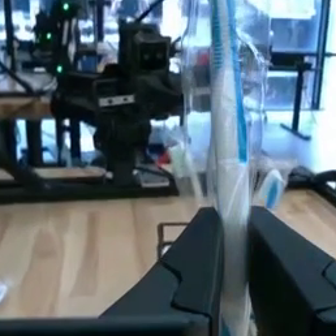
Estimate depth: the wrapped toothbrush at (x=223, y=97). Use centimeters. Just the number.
10.3
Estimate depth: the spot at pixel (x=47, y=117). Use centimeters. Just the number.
166.8
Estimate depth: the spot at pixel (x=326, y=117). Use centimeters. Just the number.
483.5
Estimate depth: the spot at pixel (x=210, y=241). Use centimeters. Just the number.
8.4
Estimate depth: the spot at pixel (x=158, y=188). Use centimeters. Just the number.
75.5
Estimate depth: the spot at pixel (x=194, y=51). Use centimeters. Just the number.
11.3
